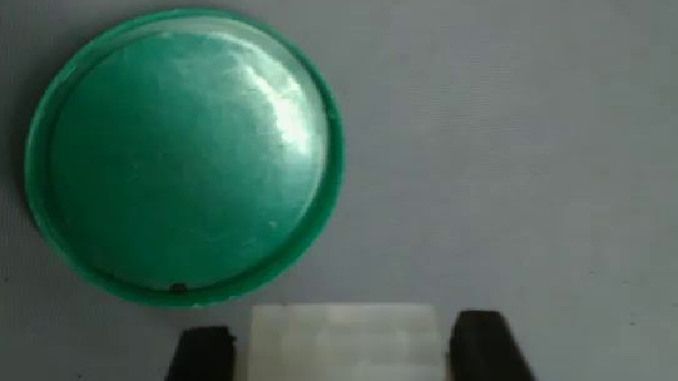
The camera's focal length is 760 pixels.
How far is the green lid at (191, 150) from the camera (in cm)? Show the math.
True size ≈ 8.9 cm
Endpoints: (74, 268), (295, 48)
Size in the image = √((295 - 74)² + (268 - 48)²) = 312 px
Depth = focal length · true size / size in the image = 760 · 8.9 / 312 = 21.7 cm
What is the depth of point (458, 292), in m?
0.257
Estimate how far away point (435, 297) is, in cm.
25.6
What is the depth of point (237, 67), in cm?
21.8
